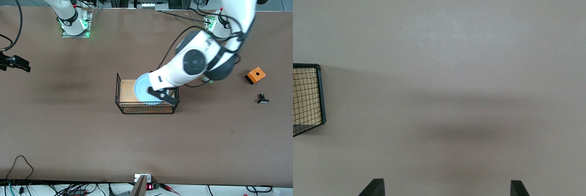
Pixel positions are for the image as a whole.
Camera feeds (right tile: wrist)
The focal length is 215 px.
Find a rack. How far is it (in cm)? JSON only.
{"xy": [304, 98], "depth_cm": 52.0}
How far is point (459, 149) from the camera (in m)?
0.601
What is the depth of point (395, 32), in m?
0.535
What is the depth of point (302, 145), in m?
0.599
